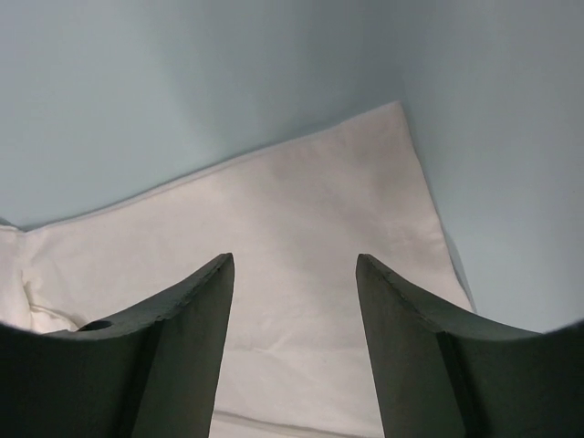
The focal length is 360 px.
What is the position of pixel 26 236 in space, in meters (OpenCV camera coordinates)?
(-0.296, 0.033, 0.375)

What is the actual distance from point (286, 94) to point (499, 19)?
10.7cm

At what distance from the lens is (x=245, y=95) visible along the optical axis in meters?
0.208

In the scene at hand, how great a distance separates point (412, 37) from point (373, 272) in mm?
112

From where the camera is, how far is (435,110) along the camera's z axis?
17.0 cm

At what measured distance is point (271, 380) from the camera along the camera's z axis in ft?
0.950

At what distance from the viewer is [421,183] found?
0.609 ft

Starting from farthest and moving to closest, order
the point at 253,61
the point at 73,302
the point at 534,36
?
the point at 73,302 → the point at 253,61 → the point at 534,36

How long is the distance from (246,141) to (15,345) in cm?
19.6

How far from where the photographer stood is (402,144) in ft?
0.586

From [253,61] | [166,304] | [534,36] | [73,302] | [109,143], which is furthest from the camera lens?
[73,302]

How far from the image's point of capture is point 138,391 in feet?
0.198

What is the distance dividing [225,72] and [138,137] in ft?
0.320

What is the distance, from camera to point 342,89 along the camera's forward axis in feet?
0.601

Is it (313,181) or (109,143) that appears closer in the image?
(313,181)

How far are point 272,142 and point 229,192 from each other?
1.78 inches

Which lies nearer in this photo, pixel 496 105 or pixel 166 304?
pixel 166 304

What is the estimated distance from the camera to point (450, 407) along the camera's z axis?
0.063 metres

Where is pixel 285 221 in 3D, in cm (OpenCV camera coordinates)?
(-0.5, 0.8, 22.1)

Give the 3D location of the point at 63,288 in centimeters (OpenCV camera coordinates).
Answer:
(-25.2, 8.9, 36.9)

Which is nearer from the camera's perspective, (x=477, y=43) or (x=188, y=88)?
(x=477, y=43)

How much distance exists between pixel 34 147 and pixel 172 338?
13.43 inches

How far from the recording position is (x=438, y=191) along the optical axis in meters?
0.187
